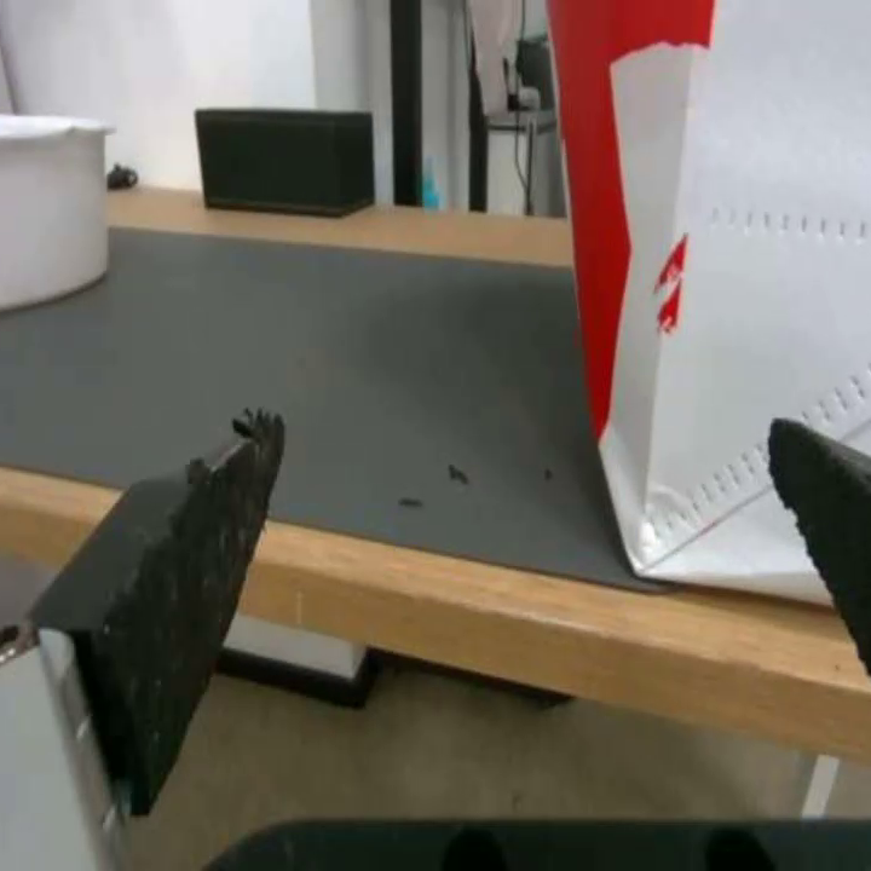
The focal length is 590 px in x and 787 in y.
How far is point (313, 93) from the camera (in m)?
0.85
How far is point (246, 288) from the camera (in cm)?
50.0
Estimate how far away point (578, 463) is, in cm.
29.1
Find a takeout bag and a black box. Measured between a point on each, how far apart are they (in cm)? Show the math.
Takeout bag: pixel (817, 201), depth ≈ 17.7 cm
Black box: pixel (293, 161), depth ≈ 74.7 cm
Difference across the image ≈ 40.3 cm
Depth difference = 74.7 − 17.7 = 57.0 cm
Distance = √(difference across the image² + depth difference²) = √(40.3² + 57.0²) = 69.8 cm
